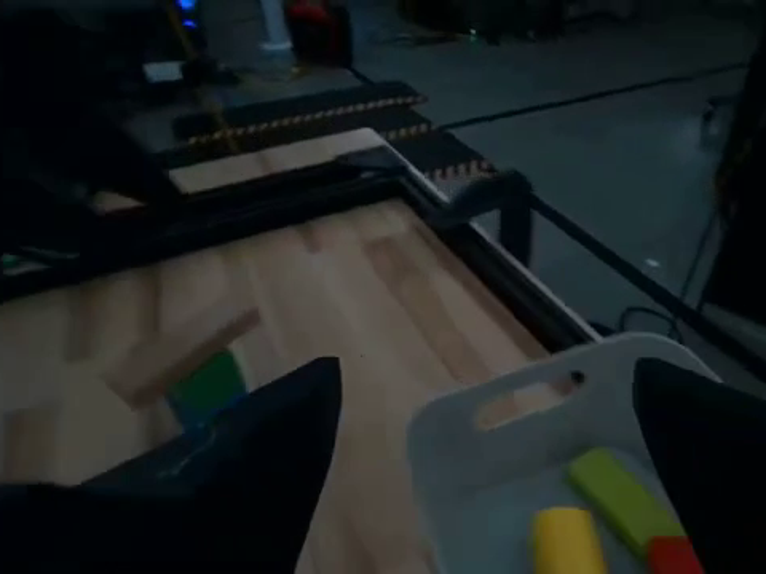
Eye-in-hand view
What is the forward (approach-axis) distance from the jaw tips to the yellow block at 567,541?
67 mm
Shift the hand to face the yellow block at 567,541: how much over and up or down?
41 mm to the right, 117 mm down
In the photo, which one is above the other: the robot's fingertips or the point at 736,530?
the robot's fingertips
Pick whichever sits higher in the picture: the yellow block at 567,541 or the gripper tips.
the gripper tips
